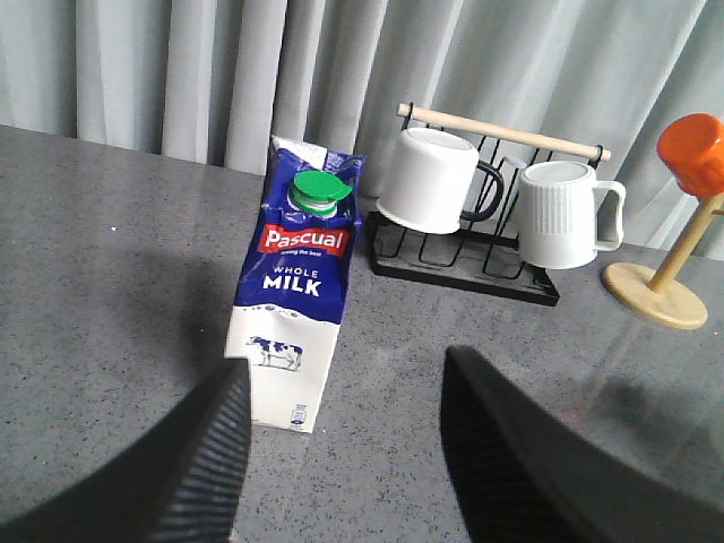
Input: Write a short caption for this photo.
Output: Carton and mugs on a dark grey surface
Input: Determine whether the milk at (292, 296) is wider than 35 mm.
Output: Yes
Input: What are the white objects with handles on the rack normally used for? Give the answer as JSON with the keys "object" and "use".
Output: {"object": "mugs", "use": "holding drinks such as coffee or tea"}
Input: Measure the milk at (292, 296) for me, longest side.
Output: 204 mm
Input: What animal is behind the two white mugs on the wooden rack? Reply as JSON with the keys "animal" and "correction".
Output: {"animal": null, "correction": "There is no animal behind the mugs; a pale, pleated curtain-like backdrop is behind them, and the rack is mostly black wire with a wooden bar."}
